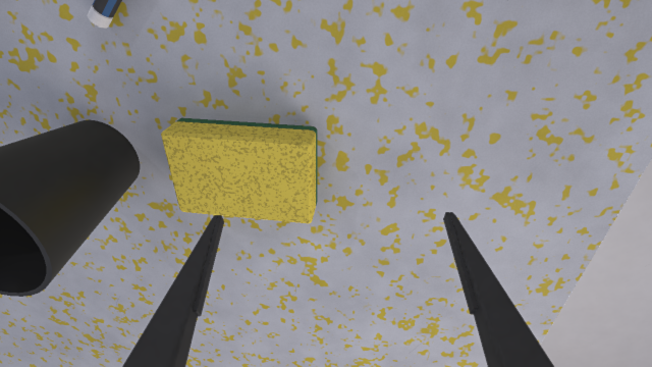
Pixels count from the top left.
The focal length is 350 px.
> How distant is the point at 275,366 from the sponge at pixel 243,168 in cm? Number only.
26.7
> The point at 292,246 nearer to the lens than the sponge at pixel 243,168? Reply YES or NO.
NO
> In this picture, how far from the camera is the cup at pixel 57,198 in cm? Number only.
18.9
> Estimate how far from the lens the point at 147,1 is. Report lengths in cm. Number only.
20.5
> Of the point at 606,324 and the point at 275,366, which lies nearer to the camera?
point at 275,366
